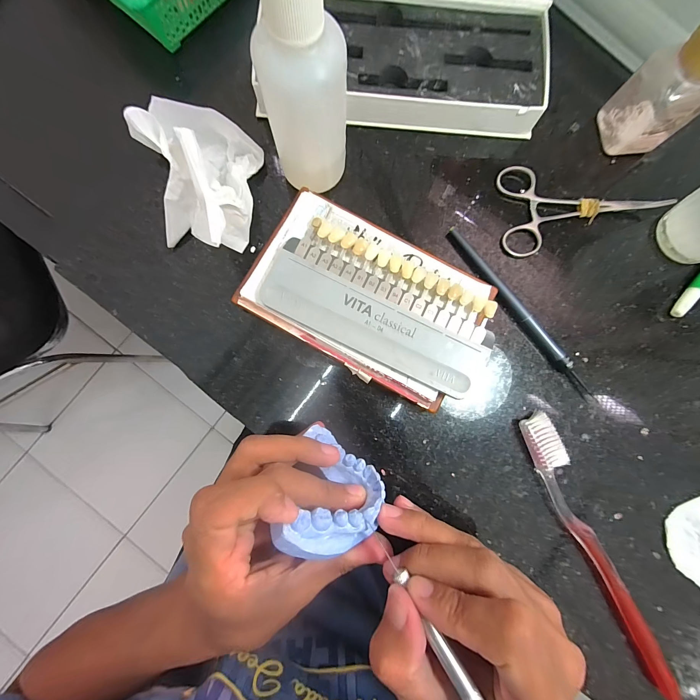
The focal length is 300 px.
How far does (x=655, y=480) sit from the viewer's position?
0.207 metres

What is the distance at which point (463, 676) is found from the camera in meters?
0.125

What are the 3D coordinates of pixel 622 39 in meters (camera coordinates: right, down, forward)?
(0.211, -0.241, 0.233)

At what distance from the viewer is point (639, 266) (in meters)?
0.227

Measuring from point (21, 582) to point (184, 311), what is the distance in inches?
60.60

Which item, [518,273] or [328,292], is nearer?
[328,292]

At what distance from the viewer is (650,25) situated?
0.720 feet

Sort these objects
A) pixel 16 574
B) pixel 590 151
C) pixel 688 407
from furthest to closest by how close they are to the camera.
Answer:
pixel 16 574 > pixel 590 151 > pixel 688 407

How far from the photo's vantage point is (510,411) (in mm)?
212

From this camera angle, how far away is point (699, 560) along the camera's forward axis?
20.2cm

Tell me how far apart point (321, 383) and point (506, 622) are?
0.147m

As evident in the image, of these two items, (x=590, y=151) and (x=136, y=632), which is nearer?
(x=136, y=632)

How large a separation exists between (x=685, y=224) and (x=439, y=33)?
22.2 cm

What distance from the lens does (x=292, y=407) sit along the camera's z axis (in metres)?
0.209

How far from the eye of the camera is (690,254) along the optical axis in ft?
0.697

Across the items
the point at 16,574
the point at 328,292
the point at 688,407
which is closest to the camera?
the point at 328,292

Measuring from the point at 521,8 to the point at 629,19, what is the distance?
0.083 meters

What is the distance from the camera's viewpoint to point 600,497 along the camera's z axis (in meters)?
0.205

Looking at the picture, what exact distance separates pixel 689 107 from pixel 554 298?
0.145 m

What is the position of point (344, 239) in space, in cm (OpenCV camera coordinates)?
(-0.3, -7.1, 19.4)

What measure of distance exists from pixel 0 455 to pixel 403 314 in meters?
1.337

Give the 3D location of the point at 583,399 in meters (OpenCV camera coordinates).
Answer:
(0.166, 0.035, 0.214)

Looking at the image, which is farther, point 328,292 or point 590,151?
point 590,151
